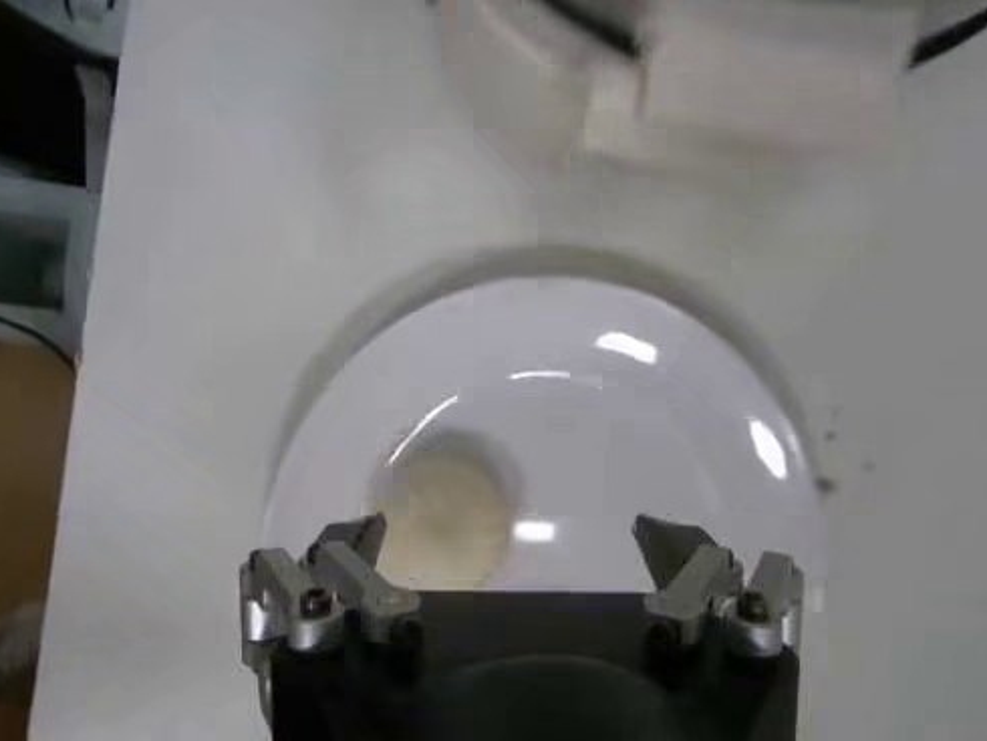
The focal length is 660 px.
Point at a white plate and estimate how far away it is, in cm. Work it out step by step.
Position in the image: (623, 417)
Edges: (303, 420), (800, 449)
Span in pixels = √((800 - 303)² + (449 - 420)²) = 498 px
Real span ≈ 27.5 cm
Distance = focal length × real span / span in pixels = 660 × 27.5 / 498 = 36.4 cm
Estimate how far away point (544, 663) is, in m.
0.14
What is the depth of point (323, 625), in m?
0.14
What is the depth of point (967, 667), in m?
0.39
